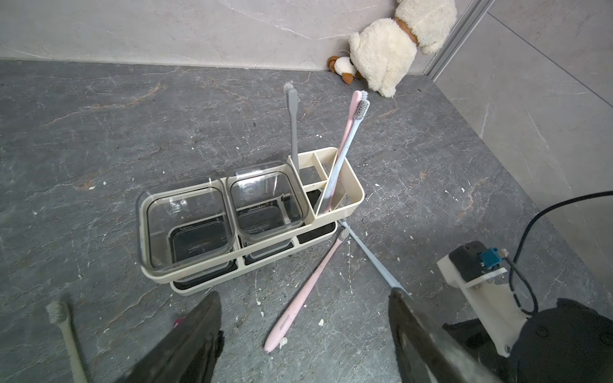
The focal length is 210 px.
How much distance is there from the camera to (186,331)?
0.231ft

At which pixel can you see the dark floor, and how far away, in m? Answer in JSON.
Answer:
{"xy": [99, 133], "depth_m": 0.342}

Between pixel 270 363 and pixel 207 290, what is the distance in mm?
108

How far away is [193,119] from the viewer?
398 mm

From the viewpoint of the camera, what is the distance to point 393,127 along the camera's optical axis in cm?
52.3

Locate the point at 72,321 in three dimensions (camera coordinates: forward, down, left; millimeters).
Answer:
(226, 137, 246)

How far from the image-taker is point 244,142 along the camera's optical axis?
39.8 centimetres

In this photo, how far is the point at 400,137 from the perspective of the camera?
1.666 ft

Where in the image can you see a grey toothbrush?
(292, 133)

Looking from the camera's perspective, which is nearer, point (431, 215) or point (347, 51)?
point (431, 215)

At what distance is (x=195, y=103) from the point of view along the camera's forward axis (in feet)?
1.373

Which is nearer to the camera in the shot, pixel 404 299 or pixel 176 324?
pixel 404 299

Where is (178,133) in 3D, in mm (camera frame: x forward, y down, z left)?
(376, -82, 224)

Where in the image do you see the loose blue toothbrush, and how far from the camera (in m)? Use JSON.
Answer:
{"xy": [379, 266], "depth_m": 0.334}

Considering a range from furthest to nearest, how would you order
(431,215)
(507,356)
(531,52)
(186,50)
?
1. (531,52)
2. (186,50)
3. (431,215)
4. (507,356)

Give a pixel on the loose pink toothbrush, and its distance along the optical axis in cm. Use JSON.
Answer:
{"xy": [298, 298], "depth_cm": 28.1}

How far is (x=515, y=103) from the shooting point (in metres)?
0.557

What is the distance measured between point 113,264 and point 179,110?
26.1 cm

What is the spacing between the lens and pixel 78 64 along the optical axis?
1.316 feet

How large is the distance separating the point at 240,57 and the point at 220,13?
0.093 metres

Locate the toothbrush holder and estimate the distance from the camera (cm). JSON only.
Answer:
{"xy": [356, 193], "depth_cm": 26.9}
